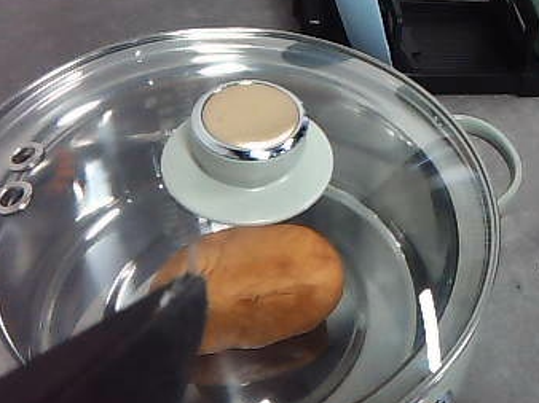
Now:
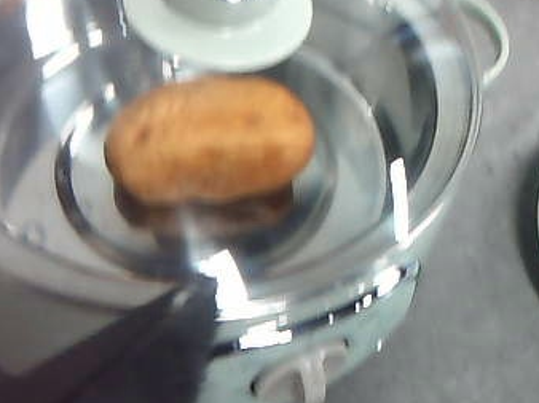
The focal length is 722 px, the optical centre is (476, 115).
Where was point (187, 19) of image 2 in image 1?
[219, 182]
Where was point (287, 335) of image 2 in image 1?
out of view
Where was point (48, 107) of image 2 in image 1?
[93, 267]
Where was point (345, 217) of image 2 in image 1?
[379, 353]
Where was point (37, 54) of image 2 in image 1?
[81, 218]
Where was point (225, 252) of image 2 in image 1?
[265, 400]
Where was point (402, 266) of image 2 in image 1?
out of view
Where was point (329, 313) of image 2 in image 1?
out of view
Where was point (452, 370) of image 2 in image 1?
out of view
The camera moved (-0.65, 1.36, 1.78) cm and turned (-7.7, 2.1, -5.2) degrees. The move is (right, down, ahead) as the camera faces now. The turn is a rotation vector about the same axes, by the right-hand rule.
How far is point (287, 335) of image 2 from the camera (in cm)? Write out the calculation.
Same point in image 1: out of view, so can't triangulate
Depth ~ 27.0 cm
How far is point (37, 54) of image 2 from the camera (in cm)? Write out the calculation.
Same point in image 1: (81, 218)
Lens distortion: small
Without the rotation = (81, 218) rotated by (7.7, -2.1, 5.2) degrees = (45, 84)
Parallax in y = 84 - 54 = 30 px
Pixels from centre = 84 - 115 = -31 px
Depth = (focal length * move down - pixels from centre * move ahead) / parallax = (722 * 1.36 - (-31) * 1.78) / 30 = (981.92 - (-55.18)) / 30 = 1037.1 / 30 = 34.6 cm
